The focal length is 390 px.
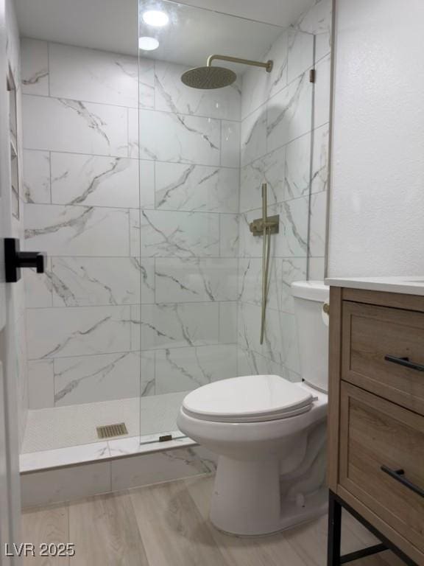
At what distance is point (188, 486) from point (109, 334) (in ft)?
3.80

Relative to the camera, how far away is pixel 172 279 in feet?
6.51

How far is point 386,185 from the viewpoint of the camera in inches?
57.4

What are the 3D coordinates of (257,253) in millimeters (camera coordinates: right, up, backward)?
(248, 163, -2113)

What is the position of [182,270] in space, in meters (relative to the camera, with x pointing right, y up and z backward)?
(-0.15, 0.06, -1.99)

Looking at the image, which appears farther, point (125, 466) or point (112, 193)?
point (112, 193)

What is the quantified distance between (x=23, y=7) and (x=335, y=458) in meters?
2.49

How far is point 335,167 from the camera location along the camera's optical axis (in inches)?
68.4

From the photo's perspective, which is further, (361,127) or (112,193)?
(112,193)

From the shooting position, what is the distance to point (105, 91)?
8.02 feet

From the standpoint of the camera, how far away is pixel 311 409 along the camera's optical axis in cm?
139

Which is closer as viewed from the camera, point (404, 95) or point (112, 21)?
point (404, 95)

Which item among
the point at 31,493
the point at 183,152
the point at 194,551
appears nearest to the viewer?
the point at 194,551

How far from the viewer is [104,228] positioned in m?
2.49

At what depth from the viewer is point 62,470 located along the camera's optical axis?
5.23 ft

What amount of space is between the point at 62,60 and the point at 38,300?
4.83 ft

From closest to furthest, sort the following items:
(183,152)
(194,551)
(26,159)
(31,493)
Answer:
1. (194,551)
2. (31,493)
3. (183,152)
4. (26,159)

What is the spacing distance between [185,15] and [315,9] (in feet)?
2.07

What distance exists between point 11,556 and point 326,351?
1.17 metres

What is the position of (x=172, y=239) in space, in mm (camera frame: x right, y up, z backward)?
(-200, 222, -1957)

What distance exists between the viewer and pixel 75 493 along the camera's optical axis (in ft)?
5.28

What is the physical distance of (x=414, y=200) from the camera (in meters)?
1.34

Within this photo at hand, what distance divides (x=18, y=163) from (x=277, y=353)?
5.67 ft
